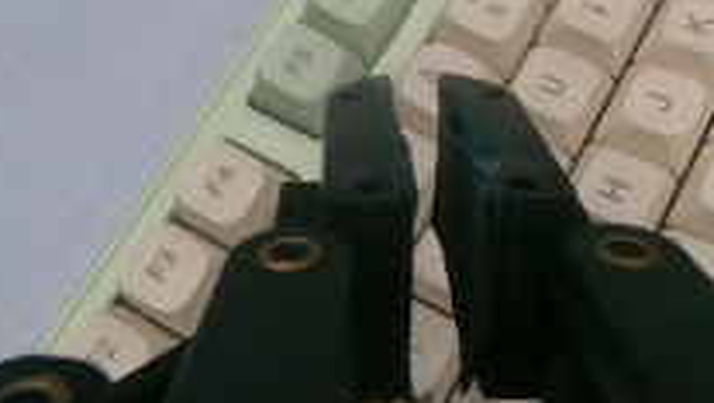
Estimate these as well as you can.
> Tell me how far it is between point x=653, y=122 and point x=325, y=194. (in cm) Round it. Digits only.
8
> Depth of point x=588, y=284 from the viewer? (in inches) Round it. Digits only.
3
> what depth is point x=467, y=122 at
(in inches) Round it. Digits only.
4
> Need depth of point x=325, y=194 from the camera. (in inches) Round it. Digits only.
3
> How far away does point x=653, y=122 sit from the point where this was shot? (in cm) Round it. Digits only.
13
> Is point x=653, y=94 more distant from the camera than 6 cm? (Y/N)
Y
